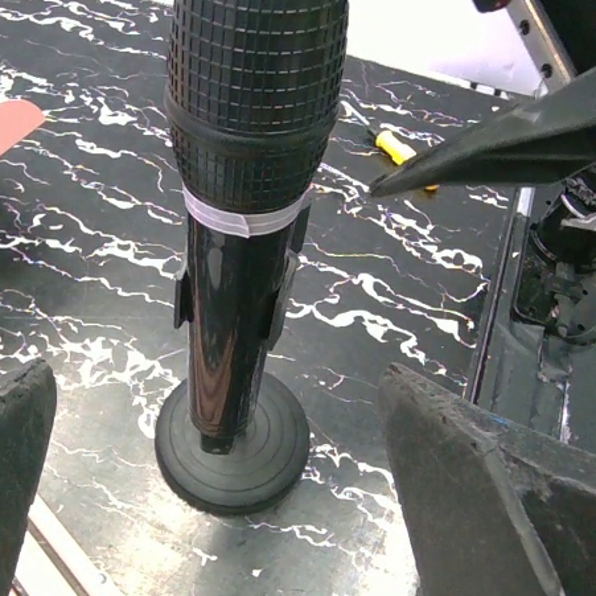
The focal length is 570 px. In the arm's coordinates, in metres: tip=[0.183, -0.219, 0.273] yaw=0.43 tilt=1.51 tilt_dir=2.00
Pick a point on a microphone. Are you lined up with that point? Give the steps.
Microphone: pixel (259, 28)
Where the gripper would land if lowered straight down: (198, 574)
Gap right in the picture: about 0.007 m
Gap up in the picture: about 0.041 m
Picture right, in the arm's axes = (cos(yaw), sin(yaw)) = (cos(0.43), sin(0.43)) = (0.909, 0.417)
Picture up, in the arm's axes = (-sin(yaw), cos(yaw)) = (-0.417, 0.909)
Move = gap right * picture right + gap up * picture up = 0.007 * (0.909, 0.417) + 0.041 * (-0.417, 0.909) = (-0.011, 0.040) m
New position = tip + move = (0.183, -0.219) + (-0.011, 0.040) = (0.172, -0.179) m
Distance to move = sqrt((-0.011)^2 + 0.040^2) = 0.041 m
Lined up (within 0.02 m)? 0.041 >= 0.02, so no
